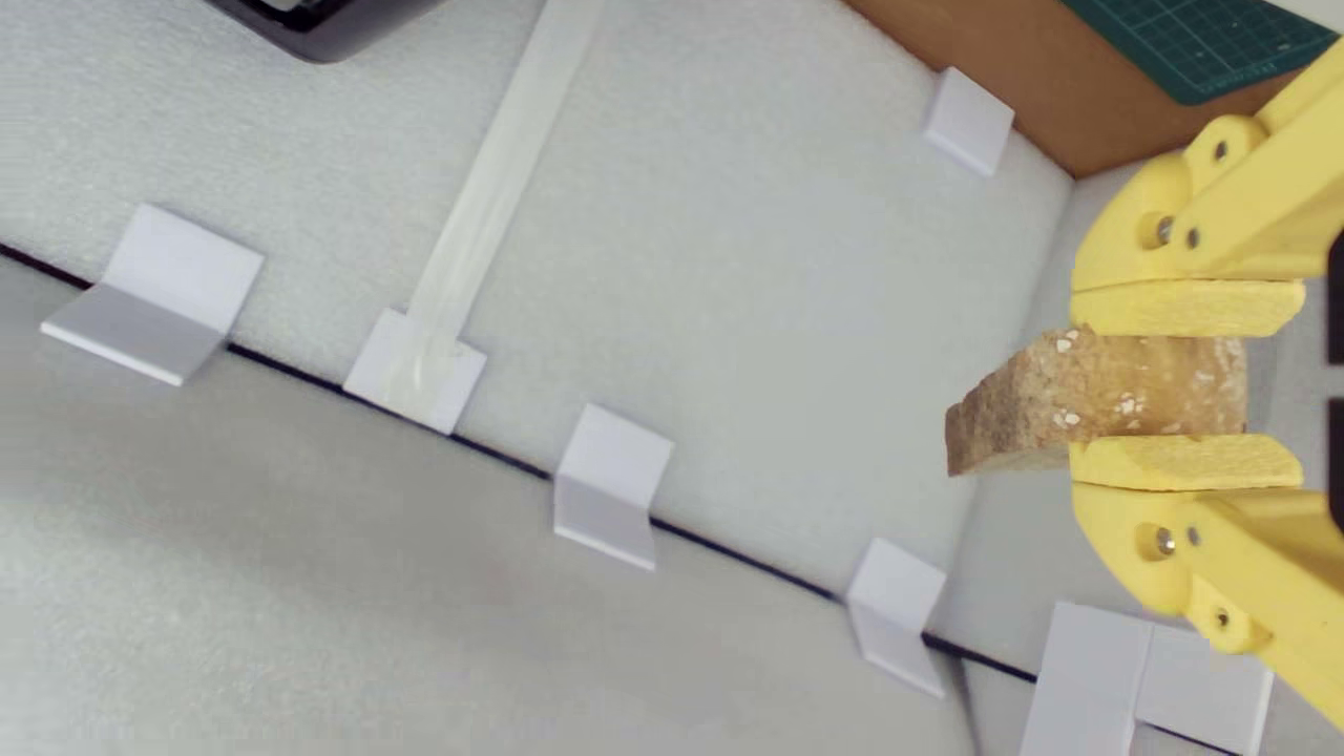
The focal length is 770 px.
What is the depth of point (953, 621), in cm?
63.5
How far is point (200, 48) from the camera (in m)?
0.467
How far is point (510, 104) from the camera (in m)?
0.534
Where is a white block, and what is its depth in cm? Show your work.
Position in the image: (968, 124)
Endpoints: (933, 98), (1004, 146)
Size in the image = √((1004 - 933)² + (146 - 98)²) = 86 px
Actual size ≈ 7.9 cm
Depth = focal length × actual size / size in the image = 770 × 7.9 / 86 = 70.7 cm
